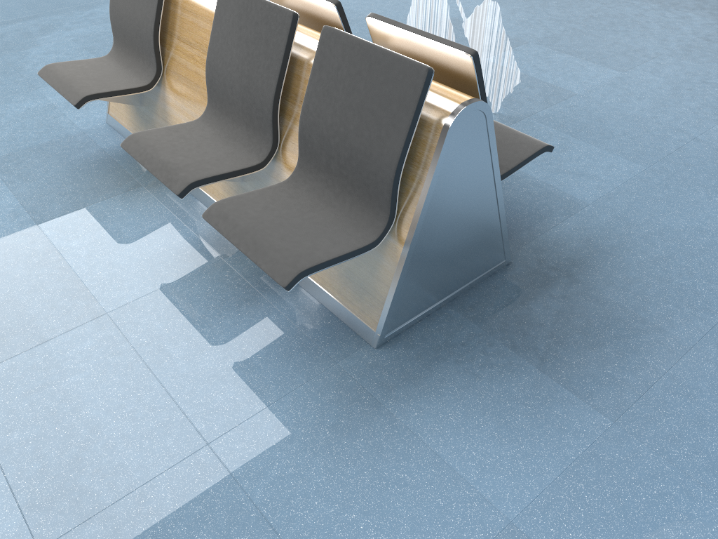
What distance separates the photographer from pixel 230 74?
2436mm

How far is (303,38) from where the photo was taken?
2264 millimetres

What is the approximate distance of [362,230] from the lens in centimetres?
202

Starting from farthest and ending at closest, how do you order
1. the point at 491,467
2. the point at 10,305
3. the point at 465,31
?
1. the point at 465,31
2. the point at 10,305
3. the point at 491,467

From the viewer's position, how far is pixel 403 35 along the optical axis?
204cm

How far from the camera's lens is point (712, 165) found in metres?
3.09

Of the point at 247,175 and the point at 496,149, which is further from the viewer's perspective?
the point at 247,175

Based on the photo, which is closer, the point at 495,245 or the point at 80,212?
the point at 495,245

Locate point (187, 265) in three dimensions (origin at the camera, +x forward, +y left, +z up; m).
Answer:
(2.49, 0.69, 0.02)

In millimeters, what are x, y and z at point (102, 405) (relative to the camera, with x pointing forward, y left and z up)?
(1957, 809, -427)

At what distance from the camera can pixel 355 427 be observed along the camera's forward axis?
6.20ft

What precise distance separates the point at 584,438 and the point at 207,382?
3.89ft

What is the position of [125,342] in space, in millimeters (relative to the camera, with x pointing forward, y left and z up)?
(2169, 813, -253)

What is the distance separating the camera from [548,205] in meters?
2.82

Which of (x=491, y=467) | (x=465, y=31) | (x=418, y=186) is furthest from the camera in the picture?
(x=465, y=31)

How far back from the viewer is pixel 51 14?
495cm

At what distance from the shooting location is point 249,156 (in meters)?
2.40

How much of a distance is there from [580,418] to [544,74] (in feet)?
8.95

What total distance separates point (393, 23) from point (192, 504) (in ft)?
5.26

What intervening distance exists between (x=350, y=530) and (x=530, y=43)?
150 inches

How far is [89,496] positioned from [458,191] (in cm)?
141

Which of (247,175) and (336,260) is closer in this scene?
(336,260)

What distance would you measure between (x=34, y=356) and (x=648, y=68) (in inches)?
154
